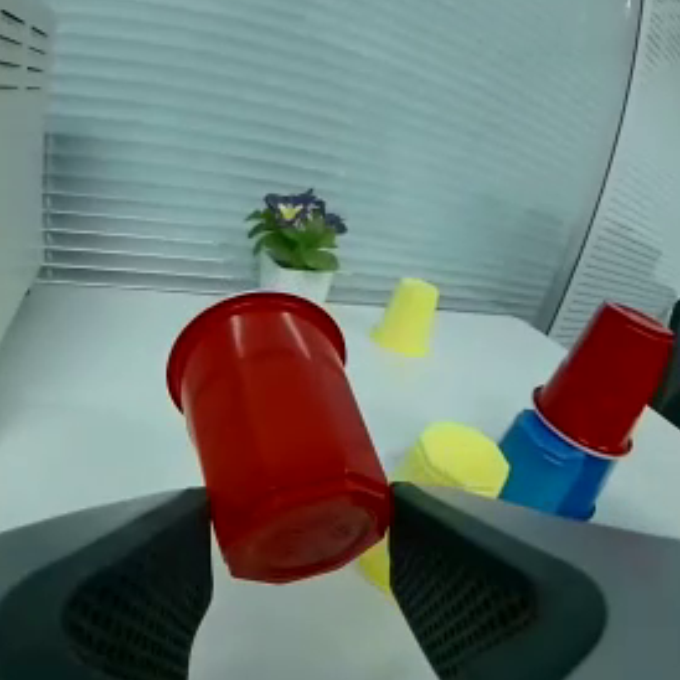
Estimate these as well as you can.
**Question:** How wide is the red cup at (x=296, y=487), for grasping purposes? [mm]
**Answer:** 47 mm

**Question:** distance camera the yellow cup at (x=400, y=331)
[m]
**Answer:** 0.418 m

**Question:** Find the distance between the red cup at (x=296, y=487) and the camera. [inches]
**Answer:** 3.3 in

